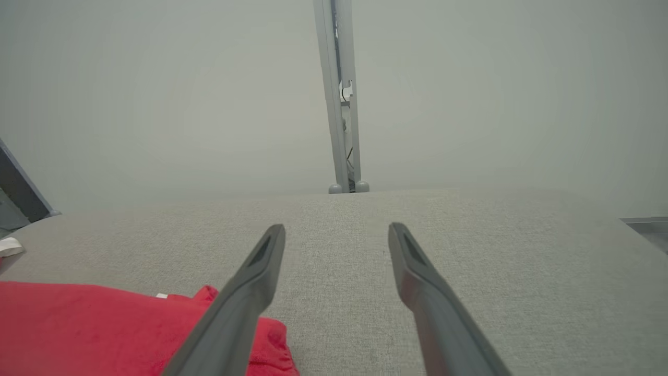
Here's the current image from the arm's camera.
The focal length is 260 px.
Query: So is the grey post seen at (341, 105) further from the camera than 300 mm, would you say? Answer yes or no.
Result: yes
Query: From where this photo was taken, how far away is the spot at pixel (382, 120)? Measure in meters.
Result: approximately 0.641 m
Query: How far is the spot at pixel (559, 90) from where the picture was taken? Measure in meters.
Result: approximately 0.567 m
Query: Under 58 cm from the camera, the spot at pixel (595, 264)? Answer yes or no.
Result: yes
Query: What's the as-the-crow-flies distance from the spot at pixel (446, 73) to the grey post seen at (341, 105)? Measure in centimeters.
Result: approximately 24.7 cm
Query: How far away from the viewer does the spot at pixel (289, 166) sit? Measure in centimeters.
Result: approximately 71.6 cm
